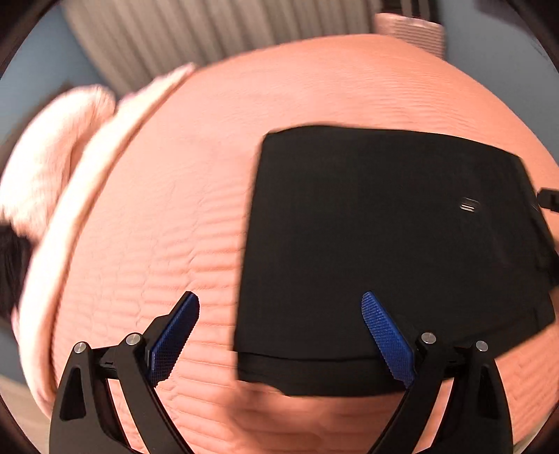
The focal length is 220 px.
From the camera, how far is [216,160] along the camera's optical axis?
34.6 centimetres

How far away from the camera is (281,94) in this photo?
439 mm

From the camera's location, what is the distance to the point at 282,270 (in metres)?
0.212

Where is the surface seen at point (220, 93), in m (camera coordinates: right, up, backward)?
(-0.193, 0.446, -0.540)

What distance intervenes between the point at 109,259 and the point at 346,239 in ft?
1.272

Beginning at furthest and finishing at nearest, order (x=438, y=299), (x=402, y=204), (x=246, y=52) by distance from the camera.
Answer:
(x=246, y=52), (x=402, y=204), (x=438, y=299)

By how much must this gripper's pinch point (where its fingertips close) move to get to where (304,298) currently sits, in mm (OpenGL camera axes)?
(20, -22, -65)

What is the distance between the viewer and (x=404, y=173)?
233mm

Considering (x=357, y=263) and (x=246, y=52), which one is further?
(x=246, y=52)

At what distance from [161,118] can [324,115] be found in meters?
0.567

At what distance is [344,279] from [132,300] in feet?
0.912

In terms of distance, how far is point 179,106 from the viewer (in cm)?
58.1

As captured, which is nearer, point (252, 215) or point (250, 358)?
point (250, 358)

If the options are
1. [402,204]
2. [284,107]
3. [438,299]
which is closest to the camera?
[438,299]

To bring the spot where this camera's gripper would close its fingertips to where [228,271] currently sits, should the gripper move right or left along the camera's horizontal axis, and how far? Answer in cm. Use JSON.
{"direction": "left", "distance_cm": 6.0}

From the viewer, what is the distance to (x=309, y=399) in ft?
0.511

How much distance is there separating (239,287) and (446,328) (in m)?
0.211

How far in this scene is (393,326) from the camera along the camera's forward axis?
0.263ft

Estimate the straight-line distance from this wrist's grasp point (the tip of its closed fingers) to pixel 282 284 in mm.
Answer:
76

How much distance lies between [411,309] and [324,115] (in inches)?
13.84

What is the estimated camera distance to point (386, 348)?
8.1cm

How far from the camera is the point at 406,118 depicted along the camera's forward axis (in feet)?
1.031

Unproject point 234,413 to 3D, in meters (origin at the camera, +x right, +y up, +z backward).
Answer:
(-0.048, -0.174, -0.158)

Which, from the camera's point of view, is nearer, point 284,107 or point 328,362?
point 328,362

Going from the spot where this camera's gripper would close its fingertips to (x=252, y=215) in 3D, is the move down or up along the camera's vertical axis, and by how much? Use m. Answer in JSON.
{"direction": "up", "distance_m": 0.060}

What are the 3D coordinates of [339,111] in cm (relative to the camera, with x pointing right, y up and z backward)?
(10.8, 24.0, -35.3)

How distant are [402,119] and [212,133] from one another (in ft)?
1.261
